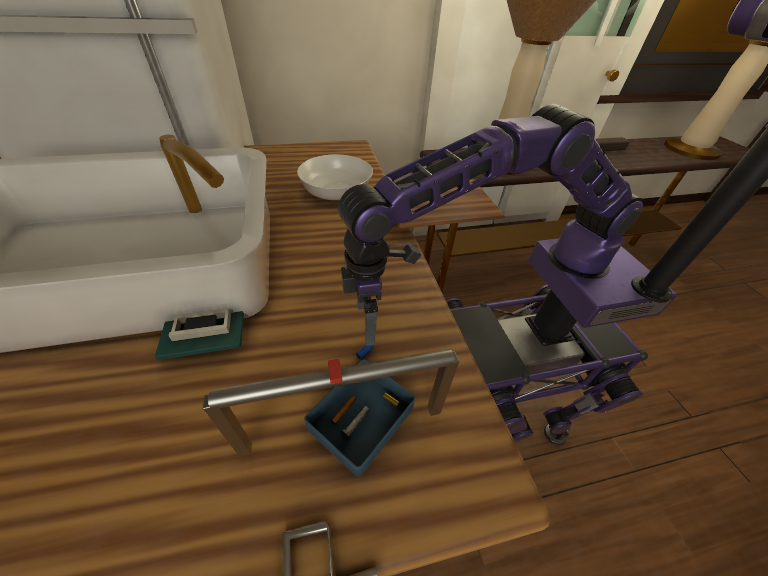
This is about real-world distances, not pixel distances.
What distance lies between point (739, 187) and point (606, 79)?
1.80m

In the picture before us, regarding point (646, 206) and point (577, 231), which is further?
point (646, 206)

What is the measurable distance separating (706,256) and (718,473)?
5.821 ft

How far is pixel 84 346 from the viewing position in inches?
27.83

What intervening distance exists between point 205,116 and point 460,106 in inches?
54.73

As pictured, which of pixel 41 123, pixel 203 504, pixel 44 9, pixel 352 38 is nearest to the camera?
pixel 203 504

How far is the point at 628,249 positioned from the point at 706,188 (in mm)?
1324

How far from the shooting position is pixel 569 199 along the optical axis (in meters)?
2.71

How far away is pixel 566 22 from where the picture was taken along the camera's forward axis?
1.14 meters

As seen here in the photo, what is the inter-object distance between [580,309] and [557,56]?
1.68 meters

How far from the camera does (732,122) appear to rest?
8.305 feet

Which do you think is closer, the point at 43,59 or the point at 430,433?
the point at 430,433

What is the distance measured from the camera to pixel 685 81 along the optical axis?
2135 mm

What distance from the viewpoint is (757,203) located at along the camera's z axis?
307.7 centimetres

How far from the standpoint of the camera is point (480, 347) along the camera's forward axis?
109.2 centimetres

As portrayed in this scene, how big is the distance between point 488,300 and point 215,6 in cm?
188.5

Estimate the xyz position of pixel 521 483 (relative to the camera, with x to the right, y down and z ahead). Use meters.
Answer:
(0.230, 0.327, 0.555)

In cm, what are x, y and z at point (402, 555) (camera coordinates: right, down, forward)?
(2.7, 38.8, 48.2)

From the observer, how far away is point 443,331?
776 millimetres

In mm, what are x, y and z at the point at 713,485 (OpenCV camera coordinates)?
(1346, 807, 1358)

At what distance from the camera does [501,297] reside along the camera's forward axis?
81.58 inches

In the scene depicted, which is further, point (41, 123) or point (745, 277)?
point (745, 277)

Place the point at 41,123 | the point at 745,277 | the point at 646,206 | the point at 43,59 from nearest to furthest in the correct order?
1. the point at 43,59
2. the point at 41,123
3. the point at 745,277
4. the point at 646,206
